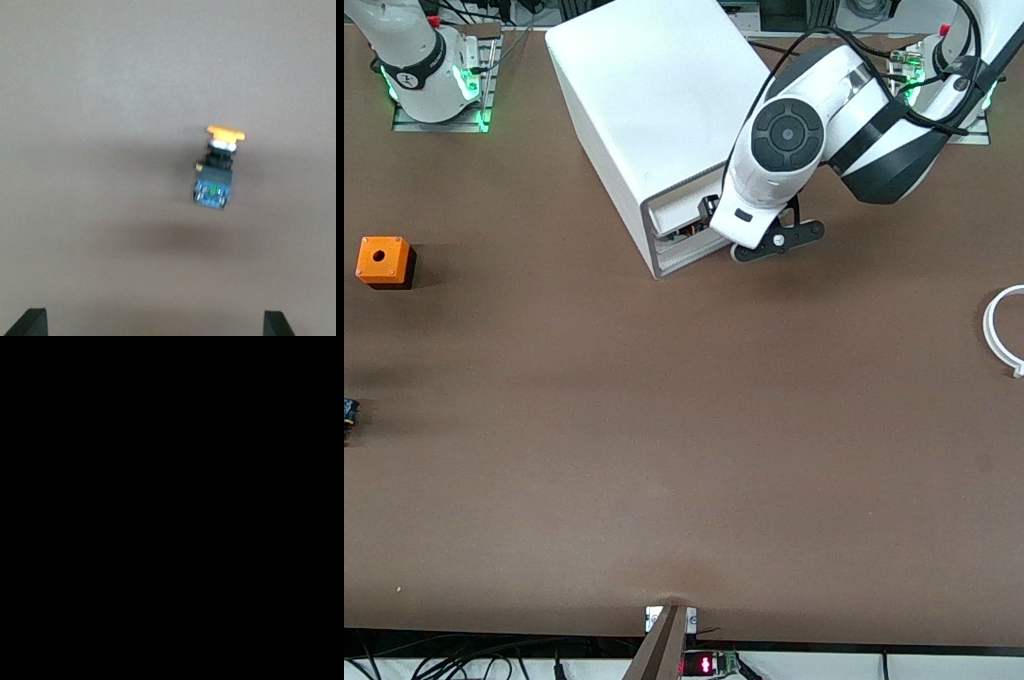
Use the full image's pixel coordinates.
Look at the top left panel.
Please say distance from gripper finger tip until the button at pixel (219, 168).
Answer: roughly 22.4 centimeters
